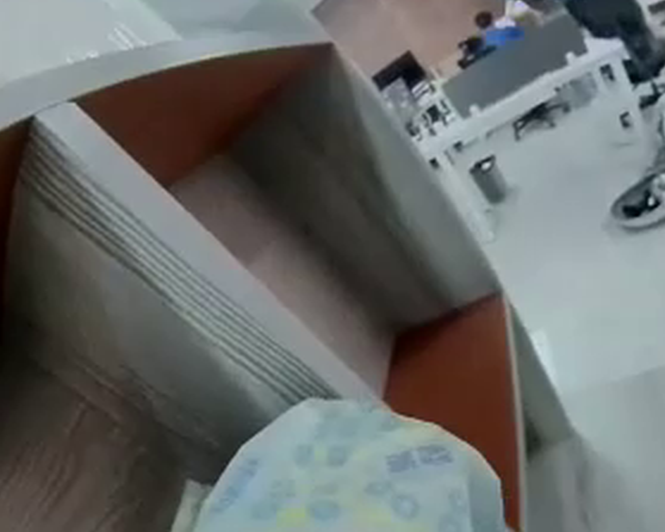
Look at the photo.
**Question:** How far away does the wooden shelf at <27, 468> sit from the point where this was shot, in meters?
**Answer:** 0.113 meters

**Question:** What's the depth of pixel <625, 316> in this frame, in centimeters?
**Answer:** 126.3 centimeters

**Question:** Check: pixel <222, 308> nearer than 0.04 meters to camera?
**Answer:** no

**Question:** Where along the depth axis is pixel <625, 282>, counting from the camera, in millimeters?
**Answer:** 1394 millimeters

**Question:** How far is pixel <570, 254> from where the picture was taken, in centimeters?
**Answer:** 178.9 centimeters

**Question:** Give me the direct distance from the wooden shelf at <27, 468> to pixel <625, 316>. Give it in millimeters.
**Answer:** 1772 millimeters

